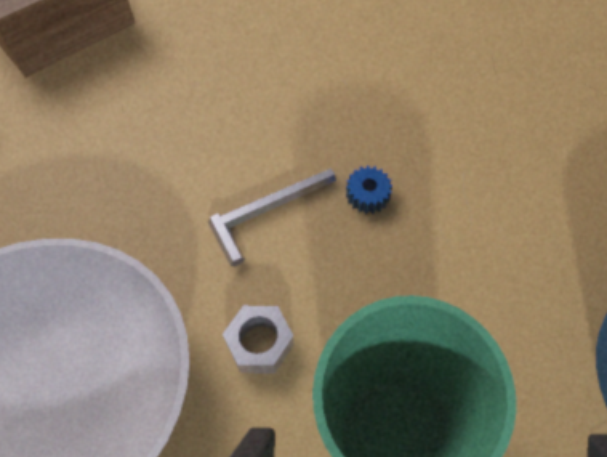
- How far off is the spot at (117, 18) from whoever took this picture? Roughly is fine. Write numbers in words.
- three hundred seventy-three millimetres
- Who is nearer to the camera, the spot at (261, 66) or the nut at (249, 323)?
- the nut at (249, 323)
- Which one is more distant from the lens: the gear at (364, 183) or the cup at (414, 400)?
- the gear
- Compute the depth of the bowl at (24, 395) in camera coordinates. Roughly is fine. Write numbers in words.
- two hundred eighty-five millimetres
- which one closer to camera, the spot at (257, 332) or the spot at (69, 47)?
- the spot at (257, 332)
